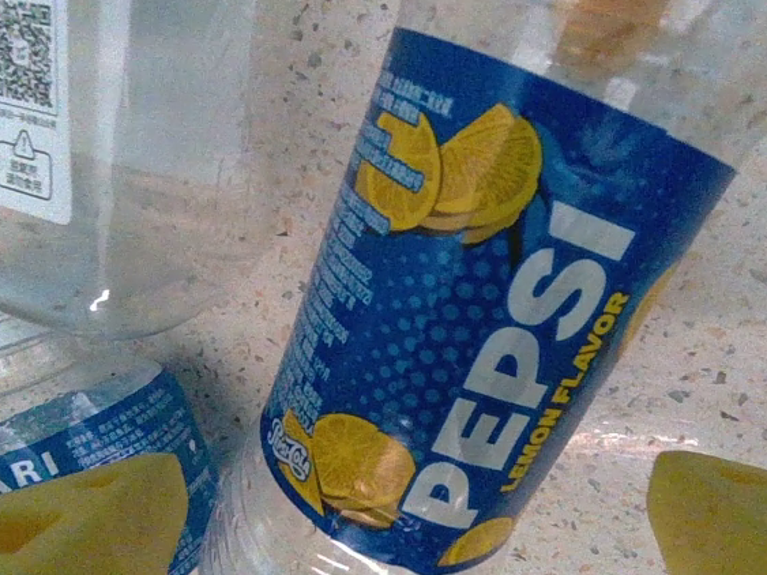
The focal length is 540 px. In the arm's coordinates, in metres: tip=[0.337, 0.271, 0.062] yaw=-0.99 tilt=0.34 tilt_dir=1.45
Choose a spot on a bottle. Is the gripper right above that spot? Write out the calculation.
Bottle: pixel (570, 97)
Where the gripper would land: (414, 478)
Error right in the picture ≈ 0.023 m
Error up in the picture ≈ 0.062 m
Picture right, in the arm's axes = (cos(yaw), sin(yaw)) = (cos(-0.99), sin(-0.99)) = (0.549, -0.836)
Picture up, in the arm's axes = (-sin(yaw), cos(yaw)) = (0.836, 0.549)
Move = error right * picture right + error up * picture up = 0.023 * (0.549, -0.836) + 0.062 * (0.836, 0.549) = (0.064, 0.015) m
Goal = tip + move = (0.337, 0.271) + (0.064, 0.015) = (0.401, 0.286) m
Distance to move = sqrt(0.064^2 + 0.015^2) = 0.066 m
Lined up (within 0.02 m)? 0.066 >= 0.02, so no
